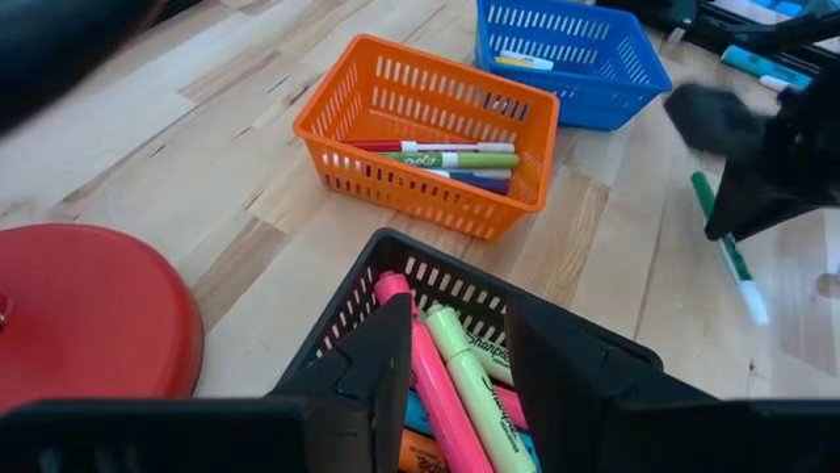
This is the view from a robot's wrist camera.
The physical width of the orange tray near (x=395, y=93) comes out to 15.8 centimeters.
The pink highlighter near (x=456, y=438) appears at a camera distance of 18.6 centimeters.
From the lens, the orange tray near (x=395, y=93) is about 32.9 centimeters away.
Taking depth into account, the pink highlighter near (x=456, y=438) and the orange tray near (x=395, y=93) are 24.8 centimeters apart.
